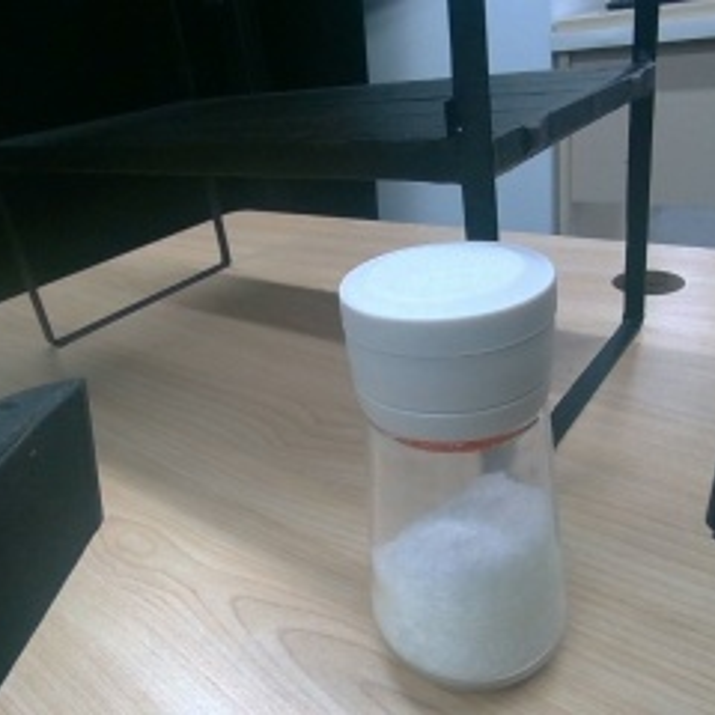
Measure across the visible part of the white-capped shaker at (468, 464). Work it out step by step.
True size: about 5.3 cm
Opposite edges: (372, 467), (554, 462)
Size in the image = sqrt((554 - 372)^2 + (467 - 462)^2) = 182 px
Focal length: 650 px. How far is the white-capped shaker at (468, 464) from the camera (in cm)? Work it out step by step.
Depth = focal length * true size / size in the image = 650 * 5.3 / 182 = 18.9 cm
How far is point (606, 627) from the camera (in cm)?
22.9
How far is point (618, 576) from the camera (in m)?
0.248
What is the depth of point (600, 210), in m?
1.571
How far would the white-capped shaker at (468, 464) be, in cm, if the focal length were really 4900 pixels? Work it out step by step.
Depth = focal length * true size / size in the image = 4900 * 5.3 / 182 = 142.7 cm
